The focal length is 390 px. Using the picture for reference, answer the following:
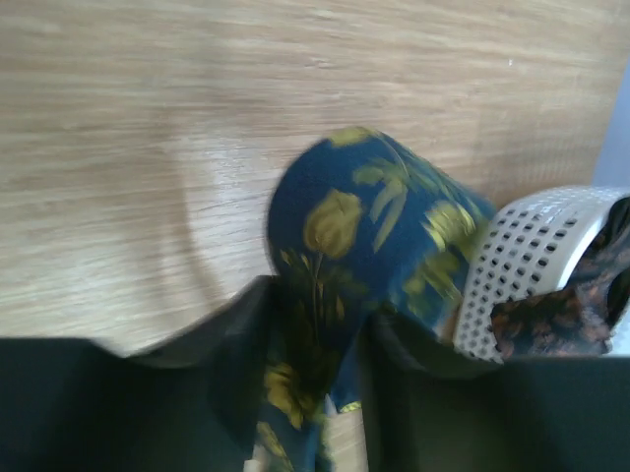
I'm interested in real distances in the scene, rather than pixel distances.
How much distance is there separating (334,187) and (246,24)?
107 mm

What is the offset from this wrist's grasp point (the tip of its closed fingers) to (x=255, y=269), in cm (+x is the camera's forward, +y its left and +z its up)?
(8.2, 3.4, -0.3)

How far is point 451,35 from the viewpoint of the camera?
0.818 feet

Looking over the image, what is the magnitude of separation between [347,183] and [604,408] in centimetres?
10.4

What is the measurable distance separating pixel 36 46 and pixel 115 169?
53 millimetres

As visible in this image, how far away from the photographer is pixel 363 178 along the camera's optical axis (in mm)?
130

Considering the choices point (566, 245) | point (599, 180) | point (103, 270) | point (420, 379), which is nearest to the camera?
point (420, 379)

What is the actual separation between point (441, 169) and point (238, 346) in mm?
241

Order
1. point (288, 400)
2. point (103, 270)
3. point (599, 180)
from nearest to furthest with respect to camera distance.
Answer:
point (288, 400) < point (103, 270) < point (599, 180)

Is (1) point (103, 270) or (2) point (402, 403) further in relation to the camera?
(1) point (103, 270)

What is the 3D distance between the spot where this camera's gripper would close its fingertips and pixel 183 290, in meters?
0.094

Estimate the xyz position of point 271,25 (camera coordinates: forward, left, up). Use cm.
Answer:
(18.8, 2.2, 10.4)

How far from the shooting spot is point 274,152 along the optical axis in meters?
0.212

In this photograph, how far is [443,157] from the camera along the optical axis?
0.929 feet

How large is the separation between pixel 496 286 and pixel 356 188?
227 millimetres

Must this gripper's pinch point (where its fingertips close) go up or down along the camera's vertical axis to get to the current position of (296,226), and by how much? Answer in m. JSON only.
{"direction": "up", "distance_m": 0.021}

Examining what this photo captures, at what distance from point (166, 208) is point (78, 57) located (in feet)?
0.239

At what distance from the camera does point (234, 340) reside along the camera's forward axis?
83mm

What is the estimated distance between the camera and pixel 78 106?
6.25 inches

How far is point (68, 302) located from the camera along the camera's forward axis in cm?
18.2

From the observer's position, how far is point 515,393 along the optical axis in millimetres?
38

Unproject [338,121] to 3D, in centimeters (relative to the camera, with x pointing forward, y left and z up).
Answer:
(22.6, -1.3, 6.7)

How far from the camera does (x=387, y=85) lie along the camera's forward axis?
0.774ft

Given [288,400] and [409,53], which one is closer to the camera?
[288,400]

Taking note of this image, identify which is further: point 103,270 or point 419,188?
point 103,270

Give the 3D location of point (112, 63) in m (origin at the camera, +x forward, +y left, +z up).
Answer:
(0.160, 0.085, 0.072)

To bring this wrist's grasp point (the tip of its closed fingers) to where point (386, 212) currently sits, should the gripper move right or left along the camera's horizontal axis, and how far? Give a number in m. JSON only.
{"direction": "right", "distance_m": 0.025}
